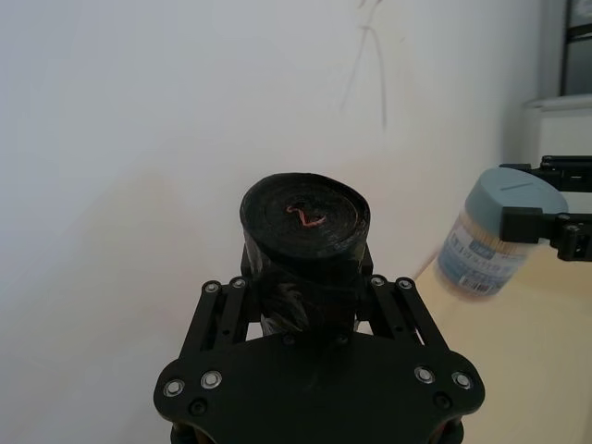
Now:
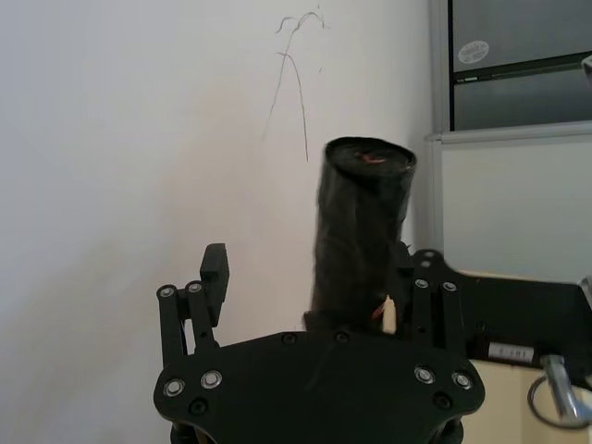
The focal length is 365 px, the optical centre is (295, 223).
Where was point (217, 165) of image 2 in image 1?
[299, 135]
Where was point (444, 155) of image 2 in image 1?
[544, 123]
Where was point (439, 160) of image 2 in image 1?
[539, 129]
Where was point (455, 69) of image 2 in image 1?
[572, 24]
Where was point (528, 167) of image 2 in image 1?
out of view
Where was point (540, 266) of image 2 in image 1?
out of view
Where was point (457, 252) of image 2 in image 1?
hidden
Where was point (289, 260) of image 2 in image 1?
hidden
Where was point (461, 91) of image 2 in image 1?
[577, 48]
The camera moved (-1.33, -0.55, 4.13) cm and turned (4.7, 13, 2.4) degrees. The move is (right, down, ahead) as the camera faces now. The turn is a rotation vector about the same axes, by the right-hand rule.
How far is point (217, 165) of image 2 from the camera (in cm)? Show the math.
Match in image 1: (299, 135)
Lens distortion: small
With the camera's turn undone = (299, 135) rotated by (-4.7, -13, -2.4) degrees = (212, 166)
Parallax in x = 212 − 217 = -5 px, too small to triangulate
Depth by eye ≈ 31.3 cm
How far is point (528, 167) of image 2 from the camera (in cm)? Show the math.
Match in image 1: out of view, so can't triangulate
Depth by eye ≈ 93.8 cm
